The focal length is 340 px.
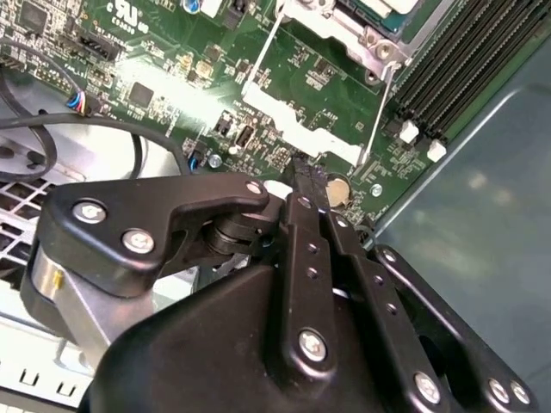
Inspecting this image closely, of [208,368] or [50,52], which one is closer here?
[208,368]

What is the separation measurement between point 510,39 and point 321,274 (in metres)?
0.169

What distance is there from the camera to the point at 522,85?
0.172 meters

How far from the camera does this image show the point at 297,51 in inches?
6.80

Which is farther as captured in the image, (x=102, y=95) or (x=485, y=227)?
(x=102, y=95)

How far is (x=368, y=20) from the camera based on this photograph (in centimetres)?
16.2

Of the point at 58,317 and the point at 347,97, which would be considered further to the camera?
the point at 347,97

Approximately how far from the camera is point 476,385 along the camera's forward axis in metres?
0.079

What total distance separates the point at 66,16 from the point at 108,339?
16.9 centimetres

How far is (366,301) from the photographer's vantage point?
0.279ft

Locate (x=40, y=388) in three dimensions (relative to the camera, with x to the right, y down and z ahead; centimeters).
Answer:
(-12.4, 9.8, 17.9)

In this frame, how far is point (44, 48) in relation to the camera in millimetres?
171

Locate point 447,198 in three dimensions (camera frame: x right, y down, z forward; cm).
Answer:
(9.4, -0.4, 18.4)

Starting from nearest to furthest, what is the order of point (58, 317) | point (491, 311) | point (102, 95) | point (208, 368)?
point (208, 368) → point (58, 317) → point (491, 311) → point (102, 95)

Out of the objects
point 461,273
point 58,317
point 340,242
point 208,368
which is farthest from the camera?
point 461,273

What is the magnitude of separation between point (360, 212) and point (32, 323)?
0.618 ft

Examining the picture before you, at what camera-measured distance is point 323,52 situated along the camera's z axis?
0.173m

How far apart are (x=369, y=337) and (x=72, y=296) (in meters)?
0.064

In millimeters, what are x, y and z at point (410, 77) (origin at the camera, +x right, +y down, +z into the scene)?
(71, -67, 178)

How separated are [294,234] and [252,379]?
45 millimetres

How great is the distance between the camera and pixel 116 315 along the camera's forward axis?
0.219 ft

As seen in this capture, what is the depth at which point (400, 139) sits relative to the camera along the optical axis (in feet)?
0.640

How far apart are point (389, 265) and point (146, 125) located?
15.1cm
